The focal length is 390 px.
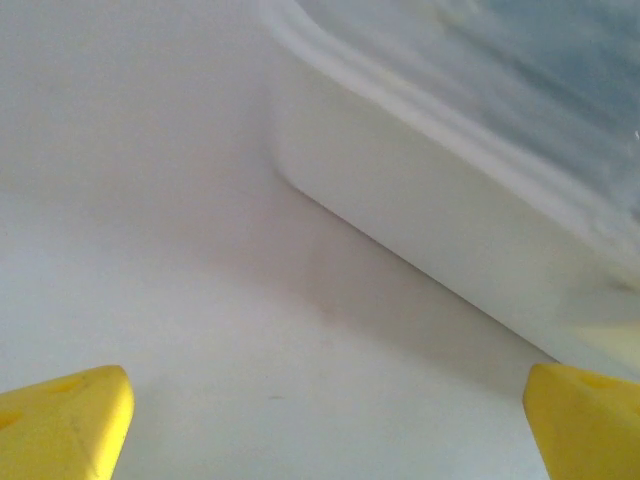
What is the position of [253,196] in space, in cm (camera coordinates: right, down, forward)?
(-2.4, -1.6, 14.3)

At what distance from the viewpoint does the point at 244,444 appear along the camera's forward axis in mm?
113

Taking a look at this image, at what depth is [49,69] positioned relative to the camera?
14.8 centimetres

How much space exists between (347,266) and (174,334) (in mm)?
61

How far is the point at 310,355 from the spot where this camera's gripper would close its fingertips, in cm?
3.3

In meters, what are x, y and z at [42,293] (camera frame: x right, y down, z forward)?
(-0.085, 0.017, 0.119)

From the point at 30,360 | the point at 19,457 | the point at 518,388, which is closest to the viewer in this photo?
the point at 19,457

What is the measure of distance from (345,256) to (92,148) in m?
0.098

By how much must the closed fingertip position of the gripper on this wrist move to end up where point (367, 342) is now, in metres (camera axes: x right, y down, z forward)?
(0.014, -0.001, 0.037)

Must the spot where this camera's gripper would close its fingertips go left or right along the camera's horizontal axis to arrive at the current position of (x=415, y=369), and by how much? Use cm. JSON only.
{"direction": "right", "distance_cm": 3.0}

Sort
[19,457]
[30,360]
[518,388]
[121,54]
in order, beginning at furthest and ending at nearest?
[121,54] > [518,388] > [30,360] > [19,457]

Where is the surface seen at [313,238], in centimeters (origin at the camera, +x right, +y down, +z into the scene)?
(-0.3, 0.0, 14.1)

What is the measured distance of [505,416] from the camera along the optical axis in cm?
12.8

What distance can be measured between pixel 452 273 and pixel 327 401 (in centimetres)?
5.8

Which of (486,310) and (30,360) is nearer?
(30,360)

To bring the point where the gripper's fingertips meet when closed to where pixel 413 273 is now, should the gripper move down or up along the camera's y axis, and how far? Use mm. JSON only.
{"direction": "up", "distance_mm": 23}

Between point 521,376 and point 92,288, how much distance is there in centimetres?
14.5

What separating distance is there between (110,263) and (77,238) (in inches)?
0.55

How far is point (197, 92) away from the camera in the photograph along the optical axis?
0.155 meters

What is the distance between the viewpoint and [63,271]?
0.123m

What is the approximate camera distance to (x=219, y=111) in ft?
0.506

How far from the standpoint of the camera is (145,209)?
0.134 metres

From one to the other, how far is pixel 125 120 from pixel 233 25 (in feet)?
0.216

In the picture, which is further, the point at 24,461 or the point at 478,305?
the point at 478,305

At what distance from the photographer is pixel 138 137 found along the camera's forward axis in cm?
14.4

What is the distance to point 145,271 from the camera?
127mm

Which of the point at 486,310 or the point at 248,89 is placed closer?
the point at 486,310
